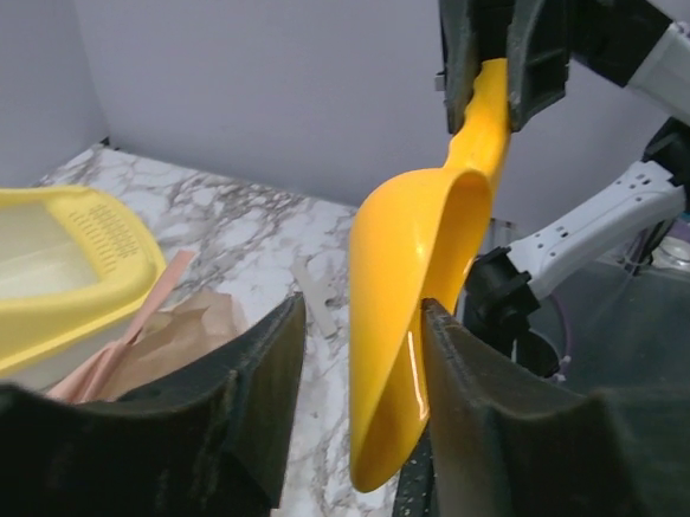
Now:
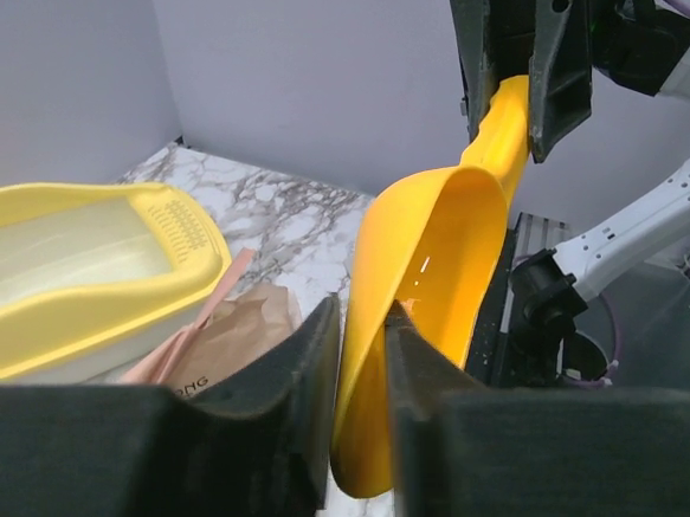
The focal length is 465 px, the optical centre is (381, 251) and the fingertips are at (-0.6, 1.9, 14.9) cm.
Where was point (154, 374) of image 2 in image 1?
[75, 397]
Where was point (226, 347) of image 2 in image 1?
[162, 363]
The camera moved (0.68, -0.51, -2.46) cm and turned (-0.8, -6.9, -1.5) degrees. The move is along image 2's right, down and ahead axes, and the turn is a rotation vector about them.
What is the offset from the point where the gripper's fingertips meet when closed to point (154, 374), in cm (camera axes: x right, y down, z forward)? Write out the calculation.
Match in image 1: (75, 397)
Lens distortion: small
With the camera's turn undone = (75, 397) rotated by (0.8, 6.9, 1.5) degrees = (147, 374)
Disparity in x = 147 - 154 = -7 px, too small to triangulate
Depth ≈ 25.8 cm
Right of the camera ≈ -12.8 cm
Down from the camera ≈ 6.9 cm
From the fingertips = (right, down, depth) - fingertips = (-12.8, 6.9, 25.8) - (-0.6, 1.9, 14.9) = (-12.2, 5.0, 10.9) cm
Between the fingers? no
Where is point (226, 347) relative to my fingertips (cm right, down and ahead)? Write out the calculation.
Match in image 1: (162, 363)
Lens distortion: small
With the camera's turn undone = (162, 363) rotated by (0.8, 6.9, 1.5) degrees = (225, 346)
Disparity in x = 225 - 226 = -1 px, too small to triangulate
Depth ≈ 31.5 cm
Right of the camera = (x - centre x) * depth / focal length = (226 - 381) * 31.5 / 465 = -10.5 cm
Down from the camera = (y - centre y) * depth / focal length = (347 - 251) * 31.5 / 465 = 6.5 cm
From the fingertips = (right, down, depth) - fingertips = (-10.5, 6.5, 31.5) - (-0.6, 1.9, 14.9) = (-9.9, 4.6, 16.6) cm
Between the fingers? no
